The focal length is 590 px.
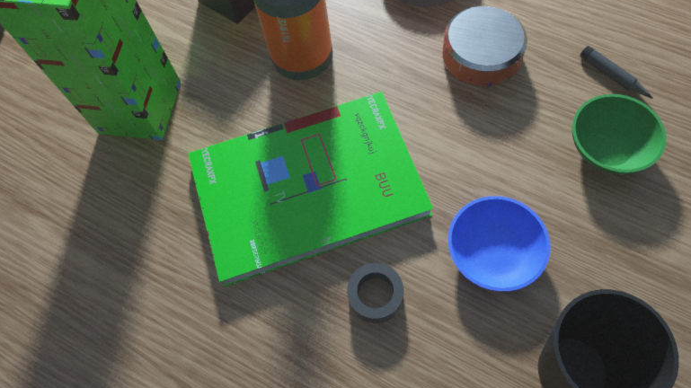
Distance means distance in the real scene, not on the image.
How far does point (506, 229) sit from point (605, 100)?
164 millimetres

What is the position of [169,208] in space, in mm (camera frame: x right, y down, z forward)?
(-173, 14, 579)

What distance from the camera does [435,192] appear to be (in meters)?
0.566

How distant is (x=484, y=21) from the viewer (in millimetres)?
605

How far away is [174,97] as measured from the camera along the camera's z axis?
63.1cm

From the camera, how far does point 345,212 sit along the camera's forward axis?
0.545 meters

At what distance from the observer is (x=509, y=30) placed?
1.962ft

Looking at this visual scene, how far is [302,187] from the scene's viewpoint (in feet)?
1.834

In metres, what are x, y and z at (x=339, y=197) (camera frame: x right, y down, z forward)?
(-0.006, 0.003, 0.552)

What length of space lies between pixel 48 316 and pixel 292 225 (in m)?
0.237

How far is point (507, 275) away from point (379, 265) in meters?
0.115

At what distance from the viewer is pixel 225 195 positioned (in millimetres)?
561

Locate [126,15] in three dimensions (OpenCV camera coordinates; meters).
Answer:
(-0.192, -0.157, 0.516)

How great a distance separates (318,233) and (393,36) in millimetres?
251

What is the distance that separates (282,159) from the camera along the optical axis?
0.573 m

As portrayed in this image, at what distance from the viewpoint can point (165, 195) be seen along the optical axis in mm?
586
